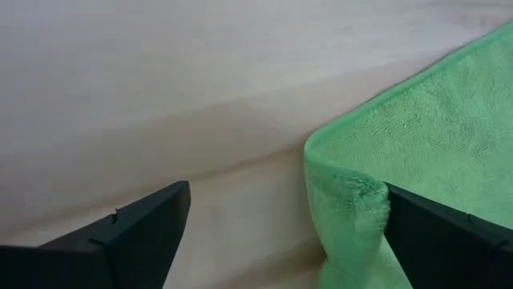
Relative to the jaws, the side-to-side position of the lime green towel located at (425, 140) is 9 centimeters right.
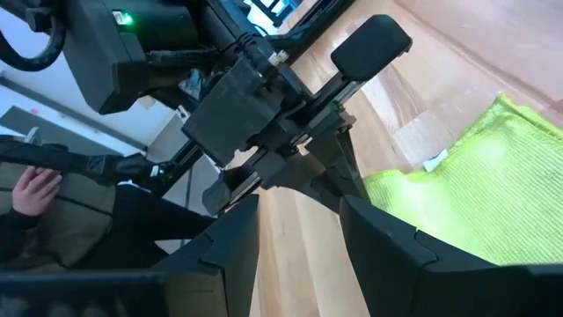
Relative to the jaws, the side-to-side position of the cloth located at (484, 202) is 13 centimeters right.
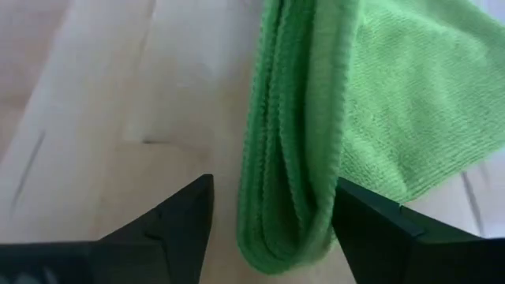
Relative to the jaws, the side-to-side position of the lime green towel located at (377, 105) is 5 centimeters right.
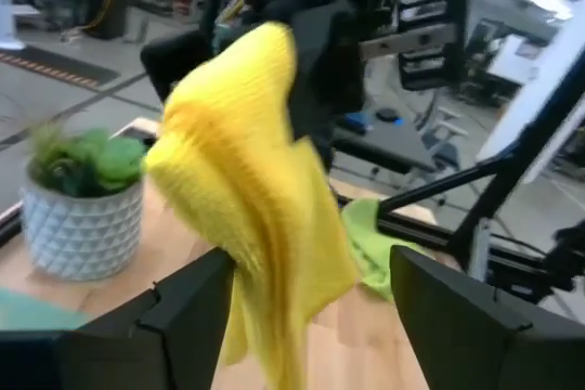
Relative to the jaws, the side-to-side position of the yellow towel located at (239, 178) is 2 centimeters left.
